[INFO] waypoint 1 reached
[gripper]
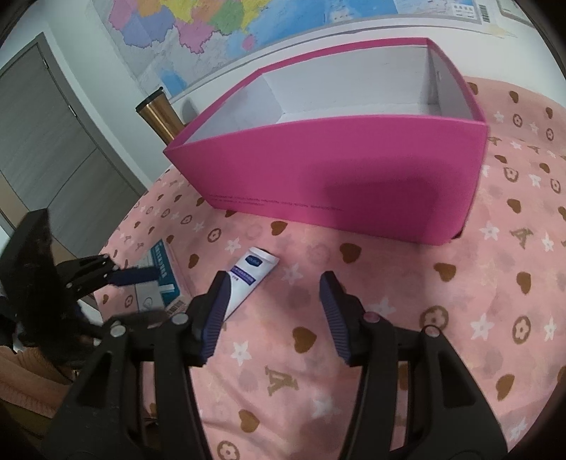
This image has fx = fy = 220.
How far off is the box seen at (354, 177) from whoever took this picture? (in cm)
12
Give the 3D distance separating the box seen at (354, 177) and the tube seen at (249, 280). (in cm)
11
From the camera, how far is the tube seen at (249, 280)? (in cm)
18
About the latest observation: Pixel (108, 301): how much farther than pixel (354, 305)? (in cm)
18
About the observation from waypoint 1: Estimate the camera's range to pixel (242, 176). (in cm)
19
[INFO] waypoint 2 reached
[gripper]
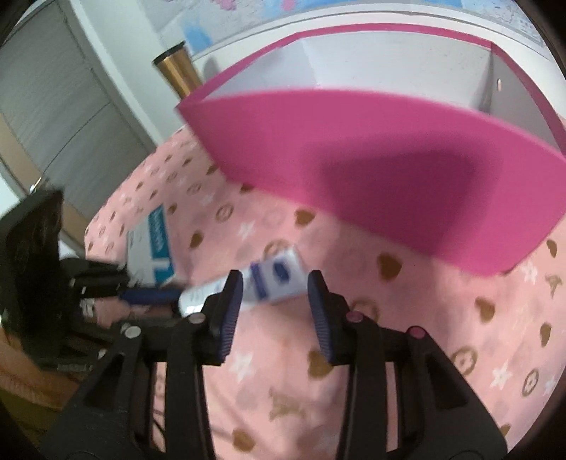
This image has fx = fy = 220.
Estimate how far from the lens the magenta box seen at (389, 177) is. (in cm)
9
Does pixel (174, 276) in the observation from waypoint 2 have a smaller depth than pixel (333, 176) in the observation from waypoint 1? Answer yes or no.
No.
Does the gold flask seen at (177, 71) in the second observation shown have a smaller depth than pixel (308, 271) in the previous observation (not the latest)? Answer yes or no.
No.
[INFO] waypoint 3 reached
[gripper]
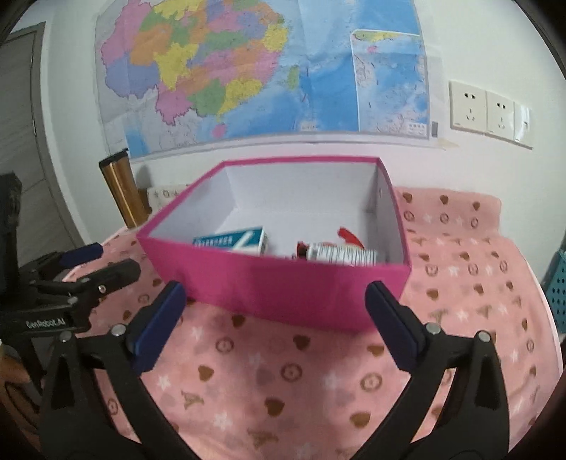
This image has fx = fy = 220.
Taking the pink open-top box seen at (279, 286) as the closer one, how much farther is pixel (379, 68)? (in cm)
7
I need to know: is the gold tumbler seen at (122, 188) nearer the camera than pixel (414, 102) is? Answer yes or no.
No.
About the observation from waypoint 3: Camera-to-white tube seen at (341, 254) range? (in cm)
24
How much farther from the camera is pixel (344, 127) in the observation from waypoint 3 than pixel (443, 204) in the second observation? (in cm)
26
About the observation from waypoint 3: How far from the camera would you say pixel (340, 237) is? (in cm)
33
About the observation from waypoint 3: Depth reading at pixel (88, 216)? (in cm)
96
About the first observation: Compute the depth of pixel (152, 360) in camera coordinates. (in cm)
6
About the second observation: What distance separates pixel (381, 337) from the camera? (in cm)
6
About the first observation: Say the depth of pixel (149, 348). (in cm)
6
